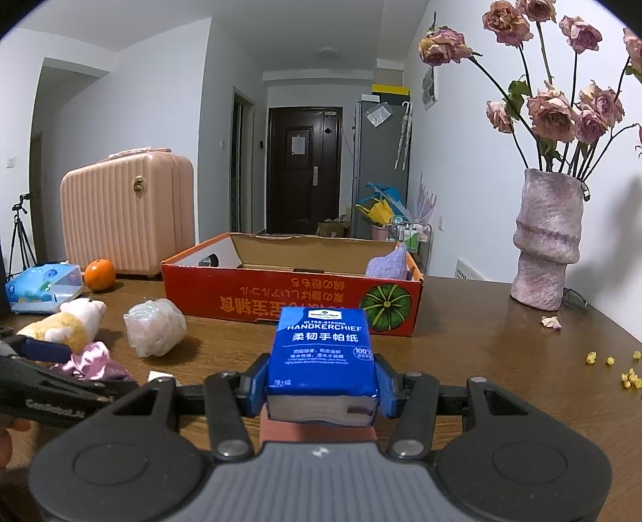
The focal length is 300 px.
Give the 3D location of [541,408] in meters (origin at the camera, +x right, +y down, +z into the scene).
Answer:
(0.206, 0.111, 0.208)

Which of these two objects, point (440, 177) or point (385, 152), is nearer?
point (440, 177)

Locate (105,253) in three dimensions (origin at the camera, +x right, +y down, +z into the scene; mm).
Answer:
(-428, -72, 476)

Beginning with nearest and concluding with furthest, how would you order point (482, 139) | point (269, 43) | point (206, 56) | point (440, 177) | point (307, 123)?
point (482, 139)
point (440, 177)
point (206, 56)
point (269, 43)
point (307, 123)

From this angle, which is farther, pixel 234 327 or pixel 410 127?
pixel 410 127

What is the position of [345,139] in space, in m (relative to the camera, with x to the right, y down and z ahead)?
(0.361, -2.341, 4.218)

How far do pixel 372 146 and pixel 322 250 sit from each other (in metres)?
2.56

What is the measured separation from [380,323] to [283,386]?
23.8 centimetres

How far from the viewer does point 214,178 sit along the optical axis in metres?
2.83

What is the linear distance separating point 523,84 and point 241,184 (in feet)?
12.67

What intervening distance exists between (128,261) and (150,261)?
56mm

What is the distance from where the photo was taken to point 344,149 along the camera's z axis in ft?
14.07

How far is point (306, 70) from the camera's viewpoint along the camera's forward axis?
11.802ft

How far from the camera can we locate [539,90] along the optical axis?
0.785 feet

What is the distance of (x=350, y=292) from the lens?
1.078ft

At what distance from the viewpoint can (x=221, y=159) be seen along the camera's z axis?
291.9cm

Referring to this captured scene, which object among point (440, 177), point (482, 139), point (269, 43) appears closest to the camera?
point (482, 139)

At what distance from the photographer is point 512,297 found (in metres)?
0.47

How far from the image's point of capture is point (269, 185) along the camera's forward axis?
4564 millimetres

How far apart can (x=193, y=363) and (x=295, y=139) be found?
15.413 feet

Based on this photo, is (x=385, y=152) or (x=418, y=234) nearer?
(x=418, y=234)

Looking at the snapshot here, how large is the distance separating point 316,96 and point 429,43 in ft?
14.96

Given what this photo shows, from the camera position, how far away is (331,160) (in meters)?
4.37
